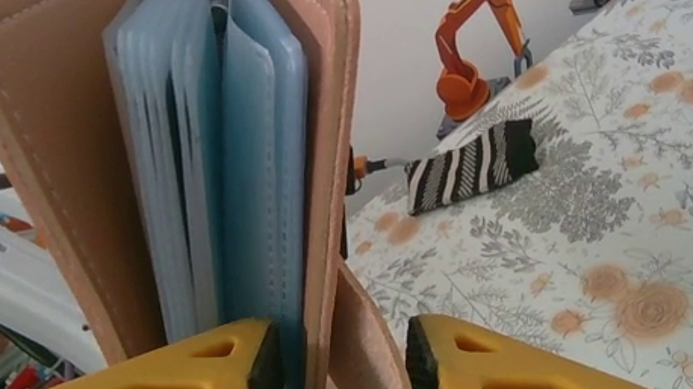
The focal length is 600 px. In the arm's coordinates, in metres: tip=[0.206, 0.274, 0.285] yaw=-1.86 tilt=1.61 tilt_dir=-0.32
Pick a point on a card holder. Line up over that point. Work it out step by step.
Card holder: at (37, 130)
Spot straight below the gripper: (344, 346)
Error right in the image ~ -0.010 m
Error up in the image ~ -0.001 m
Image right, in the arm's axes = (cos(yaw), sin(yaw)) = (cos(-1.86), sin(-1.86)) = (-0.285, -0.958)
Image up, in the arm's axes = (-sin(yaw), cos(yaw)) = (0.958, -0.285)
Move = error right * image right + error up * image up = -0.010 * (-0.285, -0.958) + (-0.001) * (0.958, -0.285) = (0.002, 0.010) m
New position = tip + move = (0.206, 0.274) + (0.002, 0.010) = (0.208, 0.284) m
Length of the move = sqrt(0.002**2 + 0.010**2) = 0.010 m
Lined up before the move (within 0.02 m)? 0.010 < 0.02, so yes
